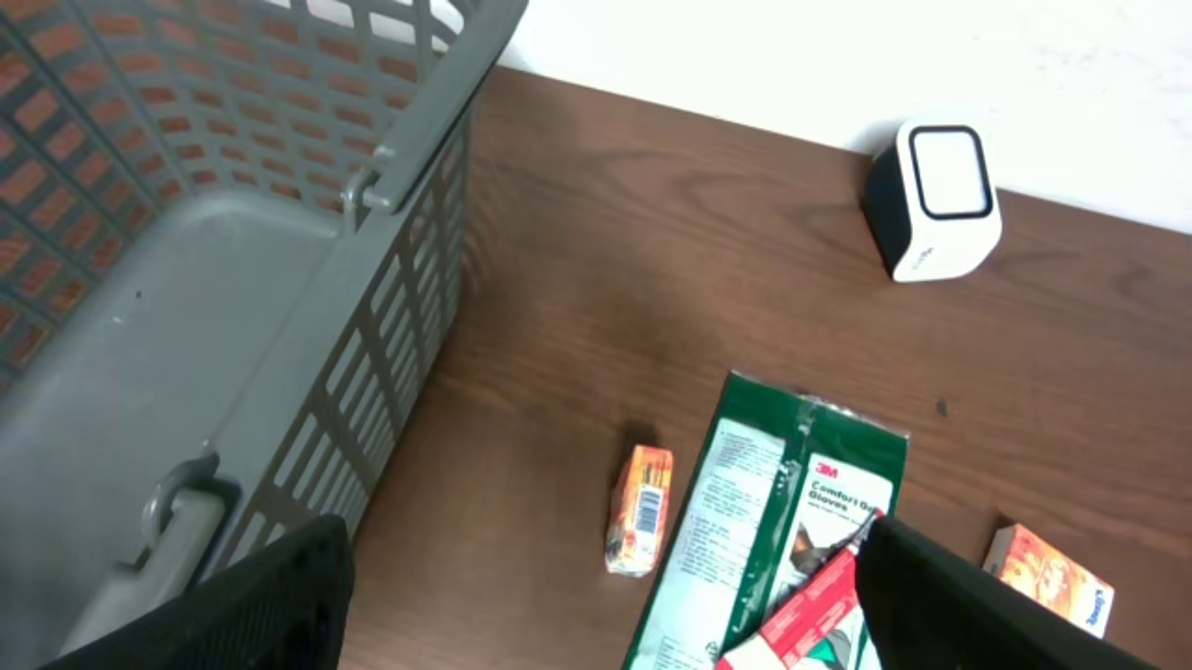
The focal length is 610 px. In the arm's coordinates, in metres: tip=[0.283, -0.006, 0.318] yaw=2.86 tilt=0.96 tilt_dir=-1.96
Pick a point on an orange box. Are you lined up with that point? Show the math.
Orange box: at (643, 484)
Going straight down, the gripper lands at: (518, 632)
Gap right in the image ≈ 0.071 m
Gap up in the image ≈ 0.083 m
Image right, in the arm's axes = (cos(yaw), sin(yaw)) = (cos(2.86), sin(2.86)) = (-0.961, 0.278)
Image up, in the arm's axes = (-sin(yaw), cos(yaw)) = (-0.278, -0.961)
Move = gap right × image right + gap up × image up = 0.071 × (-0.961, 0.278) + 0.083 × (-0.278, -0.961) = (-0.091, -0.060) m
Goal = tip + move = (0.283, -0.006) + (-0.091, -0.060) = (0.192, -0.066) m
Length of the move = √((-0.091)² + (-0.060)²) = 0.109 m
Lined up (within 0.02 m)? 0.109 ≥ 0.02, so no
